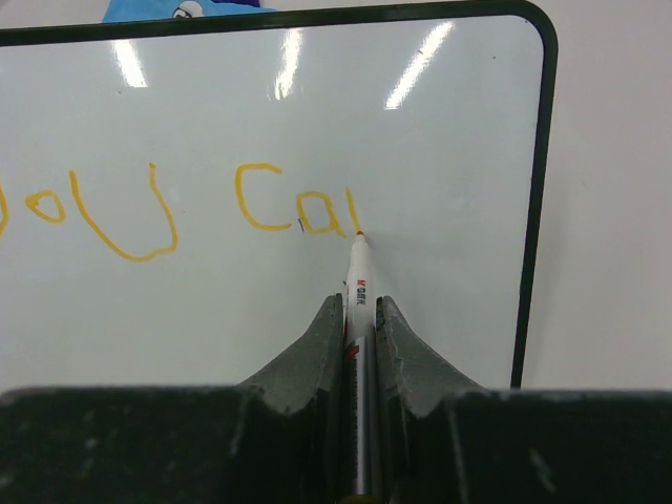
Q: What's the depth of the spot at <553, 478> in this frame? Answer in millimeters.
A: Around 29 millimeters.
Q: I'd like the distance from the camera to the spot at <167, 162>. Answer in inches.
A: Around 8.0 inches.
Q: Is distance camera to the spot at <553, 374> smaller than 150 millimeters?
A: No.
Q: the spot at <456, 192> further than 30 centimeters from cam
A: No.
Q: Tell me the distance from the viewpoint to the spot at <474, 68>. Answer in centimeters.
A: Around 18.8 centimeters.
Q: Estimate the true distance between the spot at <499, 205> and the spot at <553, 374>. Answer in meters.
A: Around 0.142 meters.
